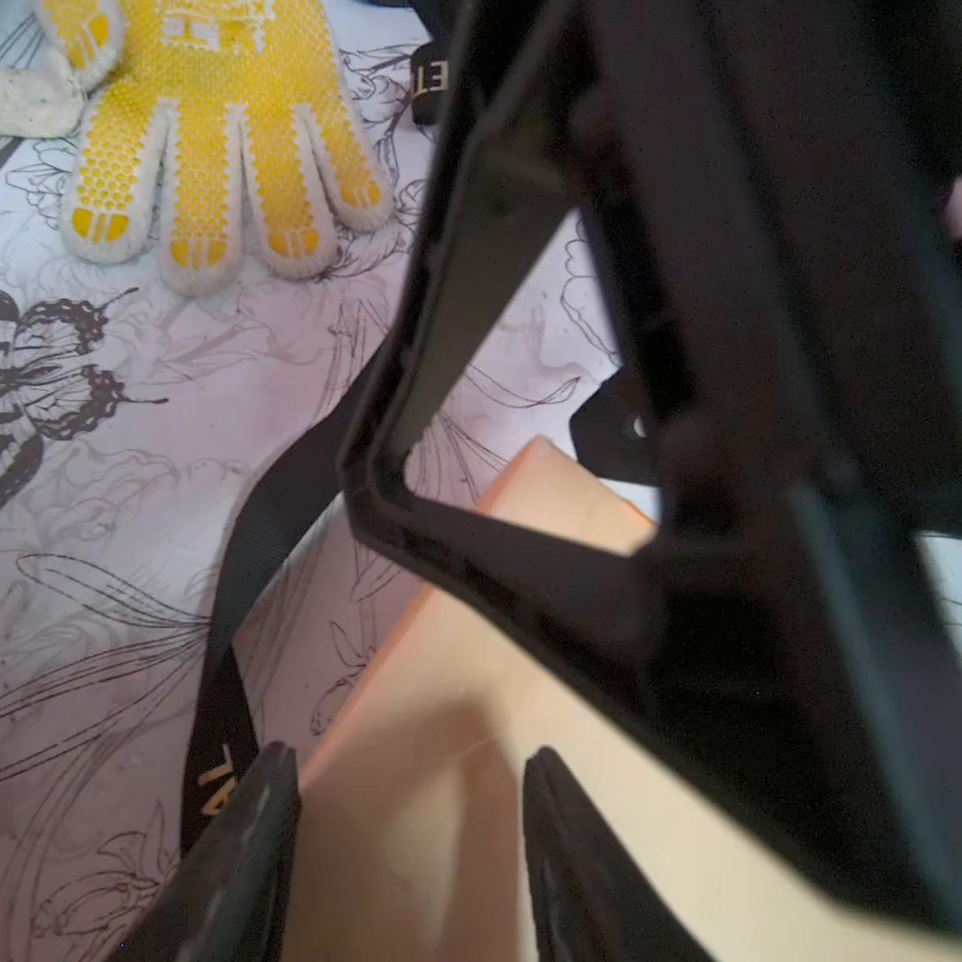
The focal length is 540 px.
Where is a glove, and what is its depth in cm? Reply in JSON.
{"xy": [223, 94], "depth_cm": 22.8}
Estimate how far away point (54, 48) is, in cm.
20.9
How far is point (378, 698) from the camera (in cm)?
9.6
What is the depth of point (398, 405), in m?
0.08
